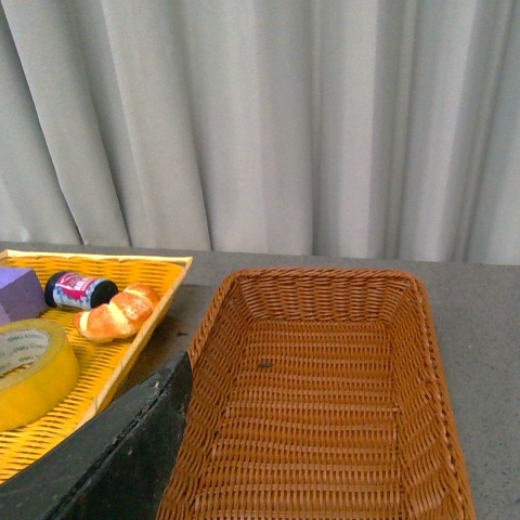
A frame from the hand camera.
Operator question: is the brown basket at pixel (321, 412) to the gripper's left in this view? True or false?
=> true
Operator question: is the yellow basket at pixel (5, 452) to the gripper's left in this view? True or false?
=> true
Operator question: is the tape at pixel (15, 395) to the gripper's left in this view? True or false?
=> true
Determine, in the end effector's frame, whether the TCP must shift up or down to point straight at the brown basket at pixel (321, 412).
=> down
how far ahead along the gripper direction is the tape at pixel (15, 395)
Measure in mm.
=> about 206 millimetres
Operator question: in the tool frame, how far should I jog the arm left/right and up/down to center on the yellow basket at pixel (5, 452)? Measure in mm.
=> left 299 millimetres and down 272 millimetres
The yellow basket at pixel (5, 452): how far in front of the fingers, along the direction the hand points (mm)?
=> about 175 millimetres
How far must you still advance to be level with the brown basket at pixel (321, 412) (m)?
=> about 0.217 metres
